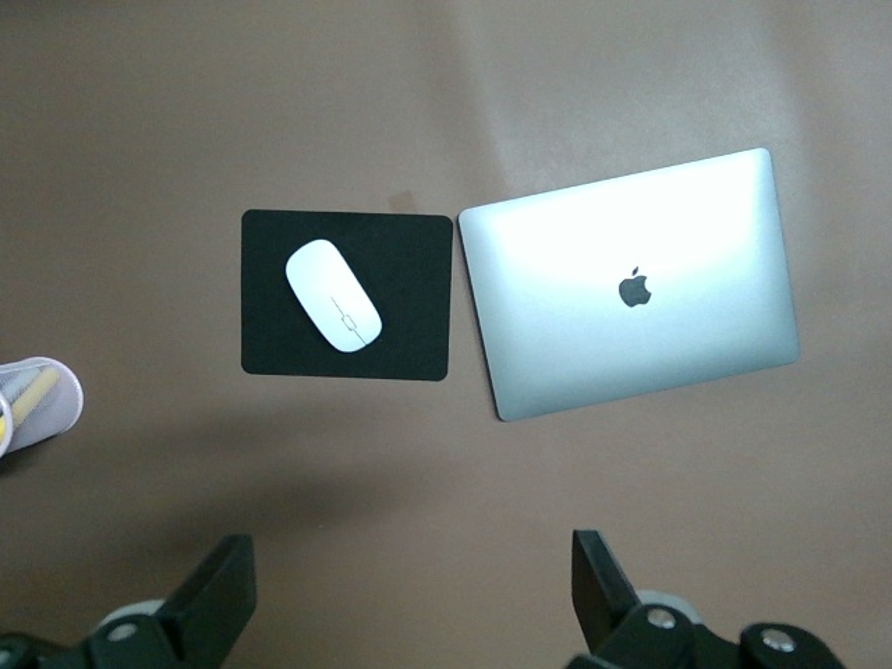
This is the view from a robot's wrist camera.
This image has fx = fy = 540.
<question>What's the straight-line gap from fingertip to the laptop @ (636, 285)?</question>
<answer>42.0 centimeters</answer>
